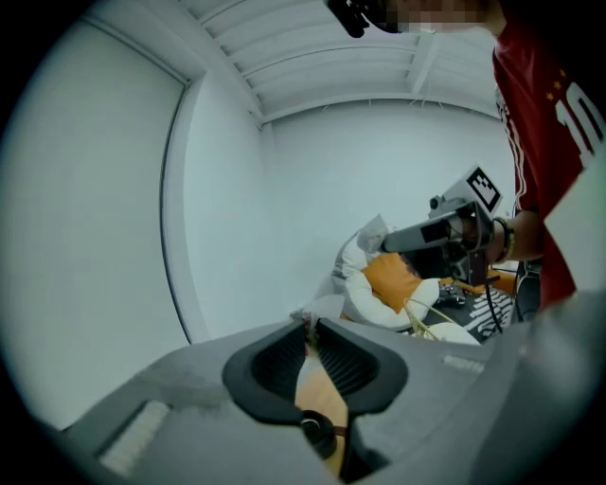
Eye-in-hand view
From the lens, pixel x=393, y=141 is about 50.9 in away.
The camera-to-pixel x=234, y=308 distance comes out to 30.5 in.
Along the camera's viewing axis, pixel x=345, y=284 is 37.9 in out.
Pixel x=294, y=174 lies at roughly 59.9 in from the camera.
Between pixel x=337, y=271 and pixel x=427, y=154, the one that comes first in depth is pixel x=337, y=271.
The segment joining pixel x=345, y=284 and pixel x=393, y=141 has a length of 66.4 in.
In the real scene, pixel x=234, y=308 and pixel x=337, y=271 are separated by 29.8 in, point to point.
